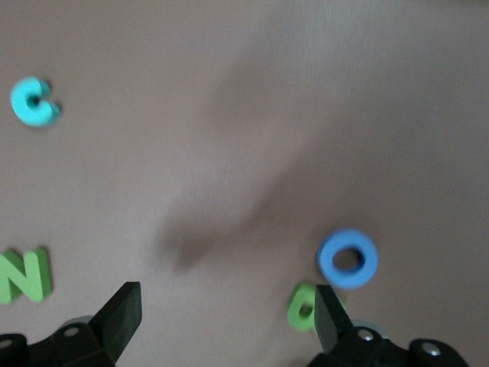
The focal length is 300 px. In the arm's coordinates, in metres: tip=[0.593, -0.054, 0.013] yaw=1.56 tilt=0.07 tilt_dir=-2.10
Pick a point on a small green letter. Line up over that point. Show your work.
Small green letter: pixel (26, 275)
Where the gripper would land: (231, 286)
Gap right in the image: about -0.125 m
Gap up in the image: about 0.010 m
Image right, in the arm's axes = (cos(yaw), sin(yaw)) = (cos(1.56), sin(1.56)) = (0.011, 1.000)
Image up, in the arm's axes = (-sin(yaw), cos(yaw)) = (-1.000, 0.011)
Move = gap right * image right + gap up * image up = -0.125 * (0.011, 1.000) + 0.010 * (-1.000, 0.011) = (-0.011, -0.125) m
Goal = tip + move = (0.593, -0.054) + (-0.011, -0.125) = (0.582, -0.179) m
Length of the move = sqrt((-0.011)^2 + (-0.125)^2) = 0.125 m
Already lined up (within 0.02 m)? 0.125 >= 0.02, so no
